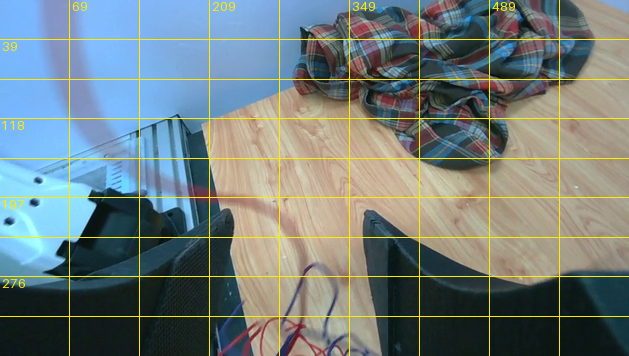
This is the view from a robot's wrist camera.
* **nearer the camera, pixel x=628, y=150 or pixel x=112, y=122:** pixel x=628, y=150
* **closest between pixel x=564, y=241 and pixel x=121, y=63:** pixel x=564, y=241
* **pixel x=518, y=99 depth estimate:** 44 centimetres
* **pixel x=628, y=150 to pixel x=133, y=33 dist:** 66 centimetres
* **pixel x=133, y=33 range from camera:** 45 centimetres
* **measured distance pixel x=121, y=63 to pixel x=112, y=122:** 11 centimetres
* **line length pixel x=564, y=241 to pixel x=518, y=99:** 21 centimetres
